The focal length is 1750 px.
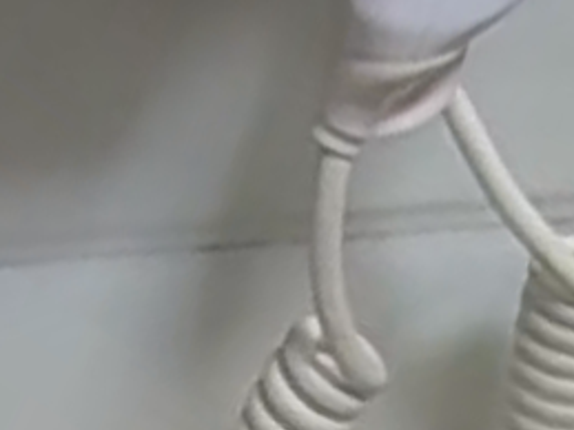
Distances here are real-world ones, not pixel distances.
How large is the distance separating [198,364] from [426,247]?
5.9 centimetres

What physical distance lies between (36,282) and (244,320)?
0.155 ft

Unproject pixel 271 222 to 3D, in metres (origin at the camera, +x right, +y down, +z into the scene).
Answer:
(-0.003, 0.002, 0.373)

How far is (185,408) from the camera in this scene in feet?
1.341

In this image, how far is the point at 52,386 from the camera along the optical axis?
40.9cm

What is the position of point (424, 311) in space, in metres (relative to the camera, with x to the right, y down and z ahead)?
(0.031, 0.022, 0.397)

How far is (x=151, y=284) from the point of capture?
0.386 m

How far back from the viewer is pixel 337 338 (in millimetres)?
314

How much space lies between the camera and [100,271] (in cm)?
38.2

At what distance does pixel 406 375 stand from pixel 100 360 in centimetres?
7.0

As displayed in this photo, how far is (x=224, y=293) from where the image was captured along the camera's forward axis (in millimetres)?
387

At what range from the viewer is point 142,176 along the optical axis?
36.2 cm

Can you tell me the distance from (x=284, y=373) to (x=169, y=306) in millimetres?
70

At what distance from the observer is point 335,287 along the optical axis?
0.309 metres

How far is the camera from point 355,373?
320 mm

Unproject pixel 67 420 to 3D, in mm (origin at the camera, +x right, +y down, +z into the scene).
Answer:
(-52, 49, 415)

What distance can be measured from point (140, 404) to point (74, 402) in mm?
16
